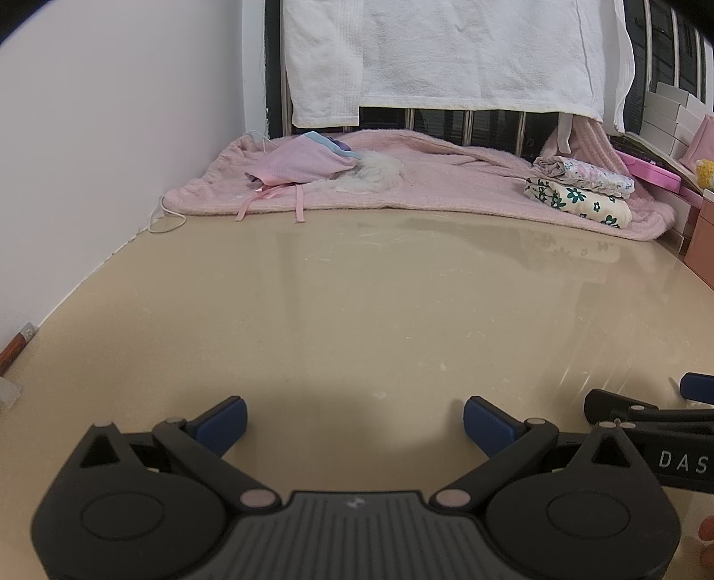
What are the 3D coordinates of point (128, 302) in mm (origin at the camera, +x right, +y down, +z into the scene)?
(-200, -19, 239)

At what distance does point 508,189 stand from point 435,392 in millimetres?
478

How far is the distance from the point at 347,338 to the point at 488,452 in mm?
112

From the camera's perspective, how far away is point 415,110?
601 mm

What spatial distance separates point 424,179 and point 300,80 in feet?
1.05

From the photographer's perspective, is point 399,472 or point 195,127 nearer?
point 399,472

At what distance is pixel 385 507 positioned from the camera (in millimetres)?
57

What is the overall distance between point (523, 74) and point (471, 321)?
0.59 metres

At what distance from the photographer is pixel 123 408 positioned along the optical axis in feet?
0.50

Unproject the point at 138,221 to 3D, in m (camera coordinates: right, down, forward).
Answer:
(-0.302, -0.141, 0.367)

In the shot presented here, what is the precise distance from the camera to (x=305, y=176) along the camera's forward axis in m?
0.44

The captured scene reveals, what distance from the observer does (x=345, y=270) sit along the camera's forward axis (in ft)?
0.90

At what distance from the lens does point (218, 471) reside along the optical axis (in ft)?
0.22

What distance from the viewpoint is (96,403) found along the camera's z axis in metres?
0.15

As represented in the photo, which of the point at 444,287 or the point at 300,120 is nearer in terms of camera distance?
the point at 444,287

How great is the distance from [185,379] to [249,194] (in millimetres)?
326

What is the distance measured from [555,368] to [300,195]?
0.36 m

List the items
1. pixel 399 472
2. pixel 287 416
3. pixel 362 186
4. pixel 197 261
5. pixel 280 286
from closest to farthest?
pixel 399 472 < pixel 287 416 < pixel 280 286 < pixel 197 261 < pixel 362 186

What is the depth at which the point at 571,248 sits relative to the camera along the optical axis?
33.9 cm

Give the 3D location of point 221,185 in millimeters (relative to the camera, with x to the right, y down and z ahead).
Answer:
(-215, -217, 458)

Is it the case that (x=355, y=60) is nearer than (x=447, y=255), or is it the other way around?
(x=447, y=255)

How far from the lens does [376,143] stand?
0.57m

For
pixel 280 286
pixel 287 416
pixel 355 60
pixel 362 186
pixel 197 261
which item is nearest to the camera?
pixel 287 416
